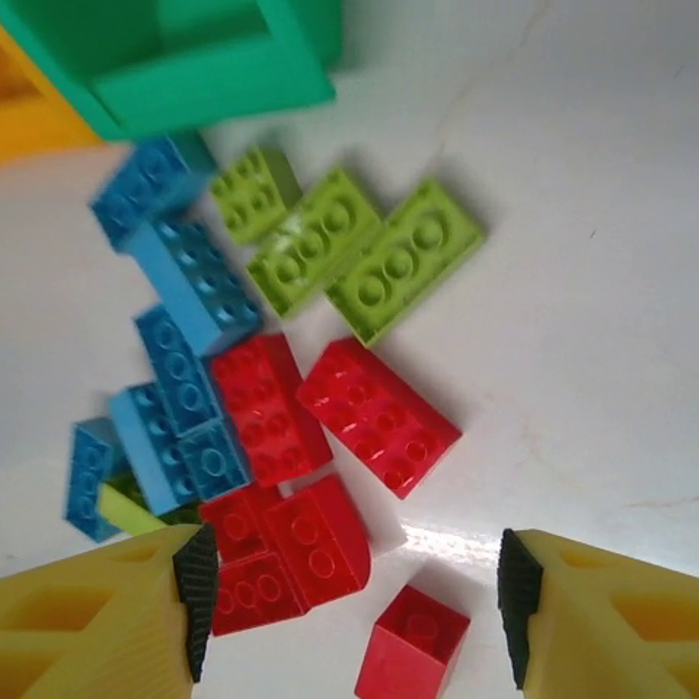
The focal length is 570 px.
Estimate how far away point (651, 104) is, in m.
0.184
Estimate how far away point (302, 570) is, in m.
0.253
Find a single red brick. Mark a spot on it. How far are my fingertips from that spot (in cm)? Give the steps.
Where the fingertips would meet: at (359, 554), depth ≈ 9.4 cm
Single red brick: at (412, 641), depth ≈ 22.3 cm
Ahead = object depth − fingertip depth = 22.3 − 9.4 = 12.9 cm
Right of the fingertips ≈ 2.3 cm
Down from the fingertips ≈ 8.1 cm
Total distance = √(ahead² + right² + down²) = √(12.9² + 2.3² + 8.1²) = 15.4 cm
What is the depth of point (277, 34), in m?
0.190
